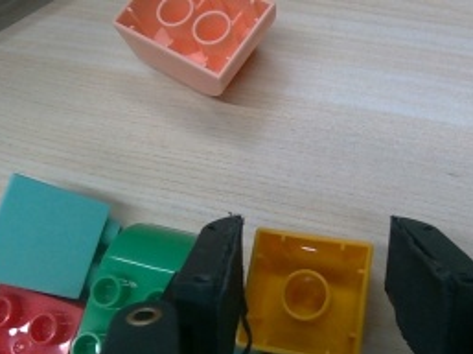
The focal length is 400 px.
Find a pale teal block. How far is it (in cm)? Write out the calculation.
Position in the image: (43, 236)
Edges: (26, 288), (62, 189)
Span in the image = sqrt((62 - 26)^2 + (288 - 189)^2) = 105 px
Physical span ≈ 3.1 cm
Depth = focal length * physical span / span in the image = 400 * 3.1 / 105 = 11.8 cm
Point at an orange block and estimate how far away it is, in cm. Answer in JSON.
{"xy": [196, 35], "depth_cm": 13.2}
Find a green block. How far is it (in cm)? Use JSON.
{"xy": [135, 271], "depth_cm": 11.7}
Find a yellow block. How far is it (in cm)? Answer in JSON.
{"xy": [310, 295], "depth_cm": 9.4}
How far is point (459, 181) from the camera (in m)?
0.129
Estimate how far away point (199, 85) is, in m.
0.140
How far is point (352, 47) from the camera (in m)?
0.148
